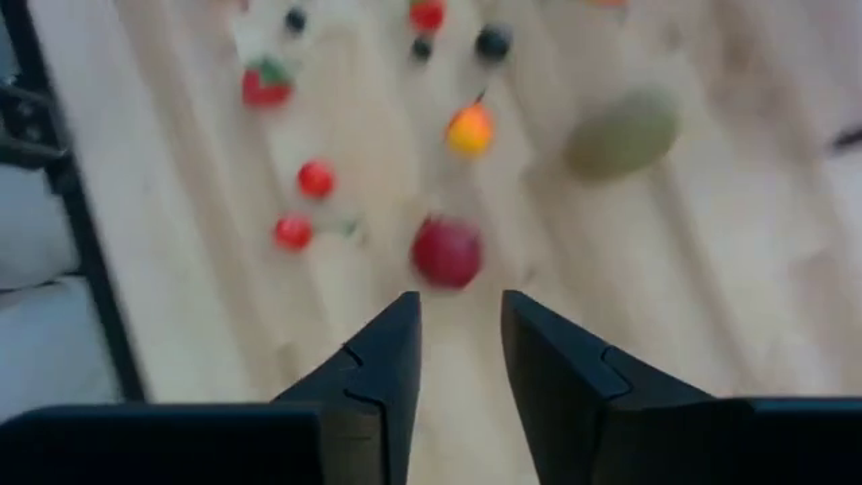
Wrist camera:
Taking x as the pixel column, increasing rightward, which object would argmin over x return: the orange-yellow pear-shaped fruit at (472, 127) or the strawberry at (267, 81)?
the strawberry

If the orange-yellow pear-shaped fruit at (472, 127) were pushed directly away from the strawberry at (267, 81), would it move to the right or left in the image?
right

